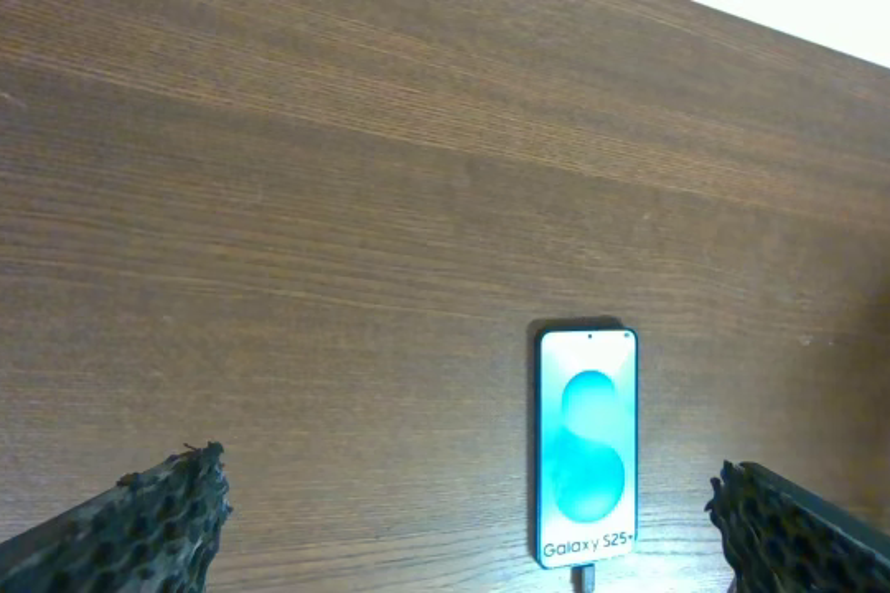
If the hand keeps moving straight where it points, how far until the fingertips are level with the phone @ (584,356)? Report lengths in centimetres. Estimated 23.4 centimetres.
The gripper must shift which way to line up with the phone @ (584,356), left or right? Should be right.
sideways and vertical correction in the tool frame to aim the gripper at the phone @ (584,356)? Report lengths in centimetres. You'd move 6.9 centimetres to the right and 12.1 centimetres down.
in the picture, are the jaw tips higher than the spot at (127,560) Yes.
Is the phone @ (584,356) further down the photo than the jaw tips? No.
